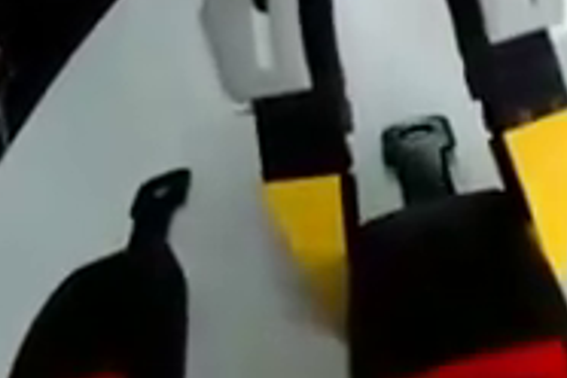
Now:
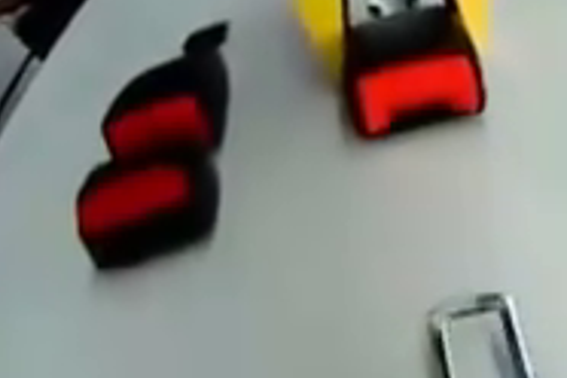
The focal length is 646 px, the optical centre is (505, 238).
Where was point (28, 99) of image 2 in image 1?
out of view
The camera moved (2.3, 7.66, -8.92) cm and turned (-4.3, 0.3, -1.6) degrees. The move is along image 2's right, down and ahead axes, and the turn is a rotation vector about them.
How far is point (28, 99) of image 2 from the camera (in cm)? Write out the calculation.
Same point in image 1: out of view, so can't triangulate
Depth by eye: about 34.4 cm
